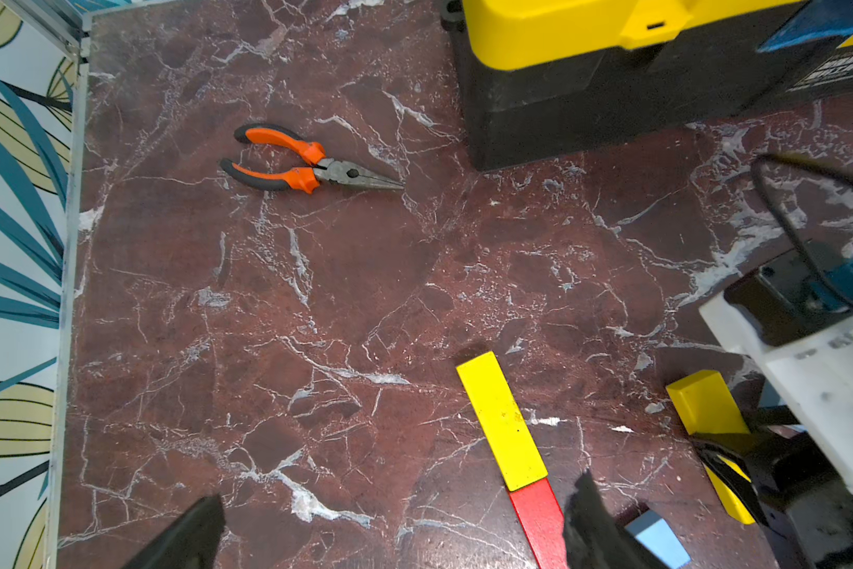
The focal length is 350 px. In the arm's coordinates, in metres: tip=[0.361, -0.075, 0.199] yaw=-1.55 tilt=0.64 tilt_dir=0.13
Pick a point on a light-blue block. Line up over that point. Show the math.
Light-blue block: at (650, 528)
Going straight down, the gripper lands at: (411, 420)
Gap right in the picture ≈ 0.162 m
Gap up in the picture ≈ -0.063 m
Picture right, in the arm's axes = (cos(yaw), sin(yaw)) = (cos(-1.55), sin(-1.55)) = (0.021, -1.000)
Picture up, in the arm's axes = (-sin(yaw), cos(yaw)) = (1.000, 0.021)
Move = gap right · picture right + gap up · picture up = 0.162 · (0.021, -1.000) + (-0.063) · (1.000, 0.021) = (-0.060, -0.163) m
Goal = tip + move = (0.361, -0.075) + (-0.060, -0.163) = (0.301, -0.238) m
Length of the move = √((-0.060)² + (-0.163)²) = 0.174 m
Already lined up (within 0.02 m)? 0.174 ≥ 0.02, so no
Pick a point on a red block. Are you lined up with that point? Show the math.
Red block: at (535, 504)
Going straight down, the gripper lands at: (411, 420)
Gap right in the picture ≈ 0.087 m
Gap up in the picture ≈ -0.051 m
Picture right, in the arm's axes = (cos(yaw), sin(yaw)) = (cos(-1.55), sin(-1.55)) = (0.021, -1.000)
Picture up, in the arm's axes = (-sin(yaw), cos(yaw)) = (1.000, 0.021)
Move = gap right · picture right + gap up · picture up = 0.087 · (0.021, -1.000) + (-0.051) · (1.000, 0.021) = (-0.049, -0.088) m
Goal = tip + move = (0.361, -0.075) + (-0.049, -0.088) = (0.312, -0.163) m
Length of the move = √((-0.049)² + (-0.088)²) = 0.101 m
Lined up (within 0.02 m)? 0.101 ≥ 0.02, so no
